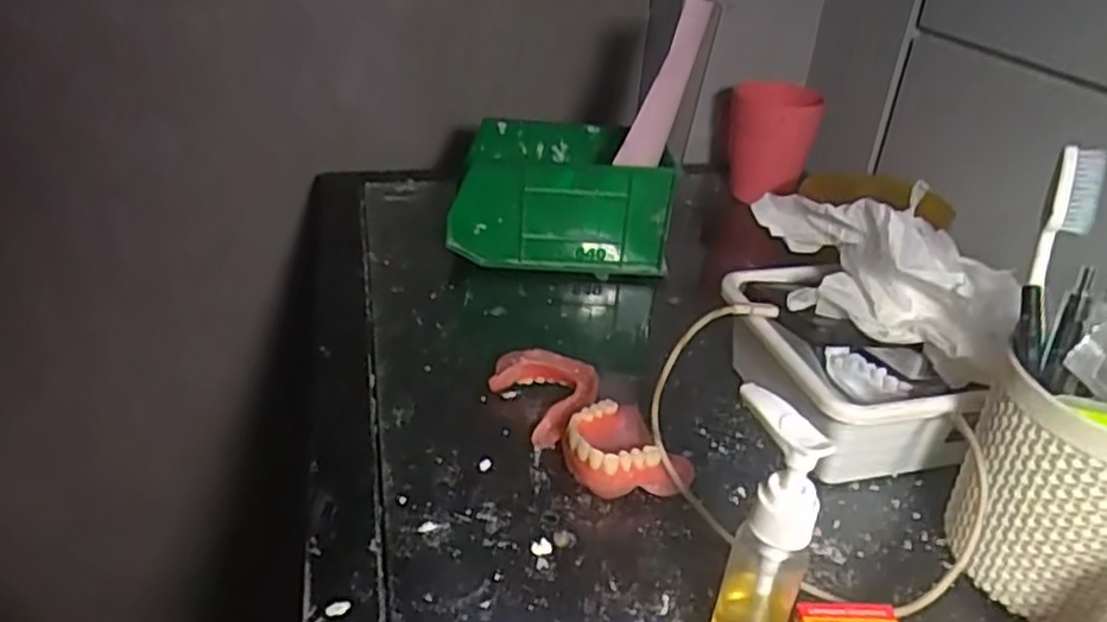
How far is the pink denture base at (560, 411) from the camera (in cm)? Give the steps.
Endpoints: (594, 367), (530, 440)
Real size ≈ 5.6 cm
Size in the image = √((594 − 530)² + (440 − 367)²) = 97 px
Focal length ≈ 770 px
Depth = focal length × real size / size in the image = 770 × 5.6 / 97 = 44.5 cm
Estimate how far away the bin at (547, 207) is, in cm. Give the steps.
Endpoints: (456, 189), (672, 207)
Real size ≈ 17.2 cm
Size in the image = √((672 − 456)² + (207 − 189)²) = 217 px
Depth = focal length × real size / size in the image = 770 × 17.2 / 217 = 61.0 cm
